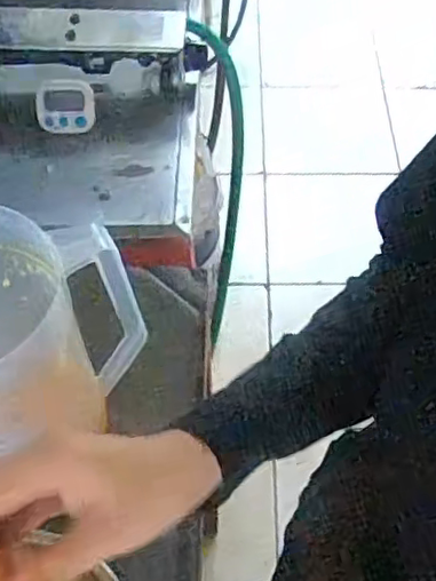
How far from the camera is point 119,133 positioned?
0.831 metres

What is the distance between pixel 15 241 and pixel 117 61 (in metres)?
0.452

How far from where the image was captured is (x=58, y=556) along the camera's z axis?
1.061 feet

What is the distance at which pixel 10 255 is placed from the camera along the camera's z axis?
19.02 inches

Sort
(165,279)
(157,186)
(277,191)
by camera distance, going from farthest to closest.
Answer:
(277,191) → (157,186) → (165,279)

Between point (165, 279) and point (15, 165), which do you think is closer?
point (165, 279)

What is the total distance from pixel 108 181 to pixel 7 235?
0.309 meters

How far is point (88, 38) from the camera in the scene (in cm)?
83.1

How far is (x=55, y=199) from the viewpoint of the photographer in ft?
2.420

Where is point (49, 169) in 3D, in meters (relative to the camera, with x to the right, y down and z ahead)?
(-0.189, -0.136, 0.770)

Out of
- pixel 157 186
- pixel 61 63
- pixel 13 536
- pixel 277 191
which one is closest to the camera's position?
pixel 13 536

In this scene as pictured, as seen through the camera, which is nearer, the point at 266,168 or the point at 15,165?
the point at 15,165

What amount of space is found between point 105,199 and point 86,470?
1.502ft

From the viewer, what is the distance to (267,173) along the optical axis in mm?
1920

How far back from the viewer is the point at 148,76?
2.810 feet

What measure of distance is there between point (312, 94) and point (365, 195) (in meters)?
0.420

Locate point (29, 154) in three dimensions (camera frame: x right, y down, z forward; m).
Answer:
(-0.218, -0.157, 0.792)

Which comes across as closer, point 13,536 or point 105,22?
point 13,536

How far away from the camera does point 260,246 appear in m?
1.767

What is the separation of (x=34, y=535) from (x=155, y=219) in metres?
0.452

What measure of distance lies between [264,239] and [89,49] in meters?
1.018

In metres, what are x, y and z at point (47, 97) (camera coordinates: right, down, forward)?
(-0.200, -0.227, 0.805)

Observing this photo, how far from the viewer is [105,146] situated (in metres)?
0.810
